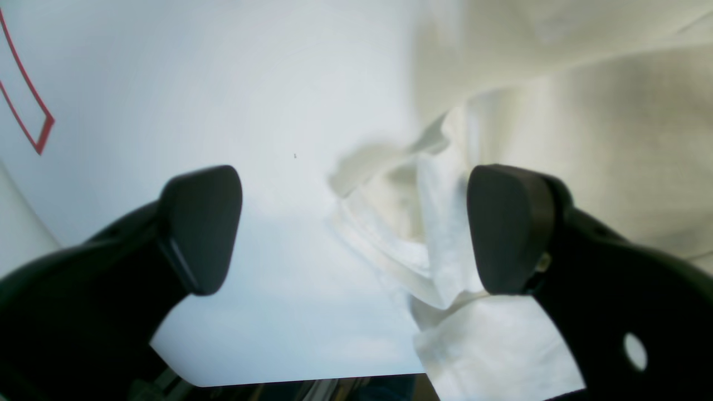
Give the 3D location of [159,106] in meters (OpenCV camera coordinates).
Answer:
(-0.164, -0.078, 0.241)

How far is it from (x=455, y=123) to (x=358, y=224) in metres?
0.093

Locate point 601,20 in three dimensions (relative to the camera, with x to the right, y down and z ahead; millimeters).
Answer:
(90, -69, 112)

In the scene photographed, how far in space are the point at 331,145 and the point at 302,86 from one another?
0.038 m

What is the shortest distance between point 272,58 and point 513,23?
5.04 inches

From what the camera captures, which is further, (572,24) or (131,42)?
(131,42)

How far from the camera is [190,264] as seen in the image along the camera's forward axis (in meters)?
0.073

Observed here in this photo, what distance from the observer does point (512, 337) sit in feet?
0.639

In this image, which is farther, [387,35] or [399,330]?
[399,330]

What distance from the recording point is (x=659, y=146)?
0.404ft

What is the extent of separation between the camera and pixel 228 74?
19.7 centimetres

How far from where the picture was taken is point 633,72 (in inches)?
4.53

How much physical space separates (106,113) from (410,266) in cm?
30.5

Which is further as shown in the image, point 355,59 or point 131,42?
point 131,42

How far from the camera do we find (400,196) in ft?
0.602

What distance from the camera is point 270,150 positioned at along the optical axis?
212 mm

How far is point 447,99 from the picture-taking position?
148 millimetres

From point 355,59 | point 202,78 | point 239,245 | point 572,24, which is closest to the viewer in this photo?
point 572,24

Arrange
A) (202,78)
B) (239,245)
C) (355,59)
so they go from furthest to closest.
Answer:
(239,245), (202,78), (355,59)

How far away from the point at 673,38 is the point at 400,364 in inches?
10.36

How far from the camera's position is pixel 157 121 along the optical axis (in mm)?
249

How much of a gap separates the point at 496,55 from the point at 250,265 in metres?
0.258

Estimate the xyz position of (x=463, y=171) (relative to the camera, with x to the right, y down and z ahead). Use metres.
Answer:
(0.053, -0.017, 0.159)
